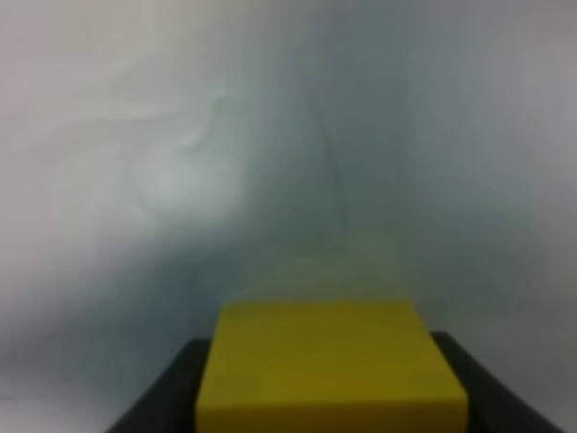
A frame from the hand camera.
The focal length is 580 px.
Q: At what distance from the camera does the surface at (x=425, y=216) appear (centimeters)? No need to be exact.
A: 12
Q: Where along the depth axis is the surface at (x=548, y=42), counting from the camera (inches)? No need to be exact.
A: 4
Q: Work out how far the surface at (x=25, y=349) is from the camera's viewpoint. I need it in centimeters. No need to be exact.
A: 13
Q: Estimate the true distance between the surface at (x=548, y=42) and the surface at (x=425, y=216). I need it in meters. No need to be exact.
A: 0.04
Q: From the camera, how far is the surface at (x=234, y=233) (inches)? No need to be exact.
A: 5
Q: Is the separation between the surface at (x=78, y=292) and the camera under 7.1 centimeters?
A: Nope
